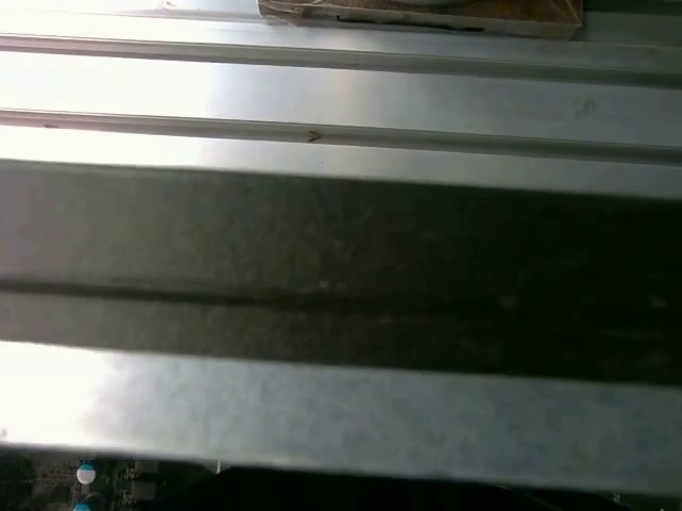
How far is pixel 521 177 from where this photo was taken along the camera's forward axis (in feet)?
0.668

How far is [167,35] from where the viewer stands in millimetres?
214

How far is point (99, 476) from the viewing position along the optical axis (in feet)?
0.550

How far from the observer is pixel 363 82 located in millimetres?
209

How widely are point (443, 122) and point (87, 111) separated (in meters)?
0.176

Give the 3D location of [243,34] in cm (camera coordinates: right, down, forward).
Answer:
(-4.8, -11.5, 21.3)

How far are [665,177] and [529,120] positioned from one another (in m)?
0.071

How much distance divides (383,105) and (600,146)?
0.108 m

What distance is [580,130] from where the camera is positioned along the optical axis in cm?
20.4

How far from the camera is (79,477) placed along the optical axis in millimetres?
162

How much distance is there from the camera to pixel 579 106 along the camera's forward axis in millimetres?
206

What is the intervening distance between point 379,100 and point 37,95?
171mm

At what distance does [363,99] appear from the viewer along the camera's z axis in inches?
8.20

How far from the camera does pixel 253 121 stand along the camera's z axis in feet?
0.675

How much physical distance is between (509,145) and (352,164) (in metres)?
0.078

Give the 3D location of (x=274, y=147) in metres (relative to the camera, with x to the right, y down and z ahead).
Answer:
(-0.031, -0.055, 0.208)

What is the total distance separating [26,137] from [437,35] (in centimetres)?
21.2

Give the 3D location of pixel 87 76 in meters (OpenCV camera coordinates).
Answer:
(-0.126, -0.093, 0.211)
